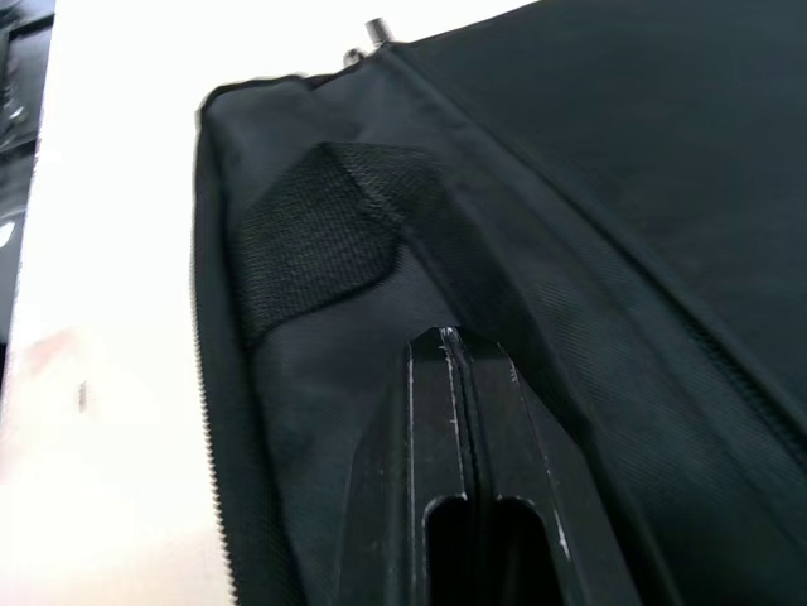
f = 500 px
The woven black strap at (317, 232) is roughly 6 centimetres across.
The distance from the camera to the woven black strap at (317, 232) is 12 centimetres.
